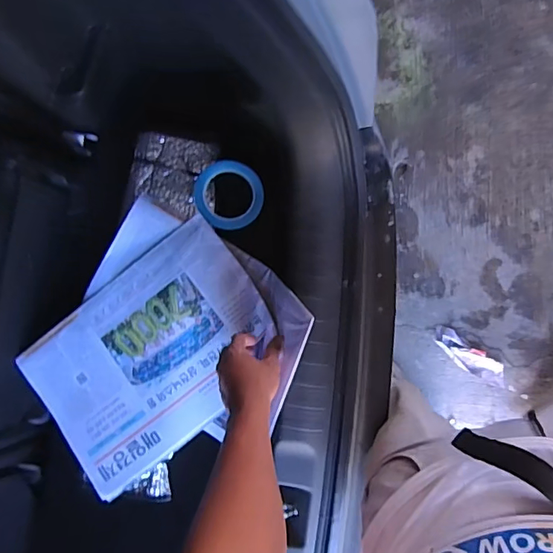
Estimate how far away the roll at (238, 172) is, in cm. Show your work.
Edges: (192, 195), (264, 195)
Actual size ≈ 11.5 cm
Apparent size = 264 − 192 = 72 px
Focal length ≈ 470 px
Distance = focal length × actual size ÷ apparent size = 470 × 11.5 ÷ 72 = 75.1 cm
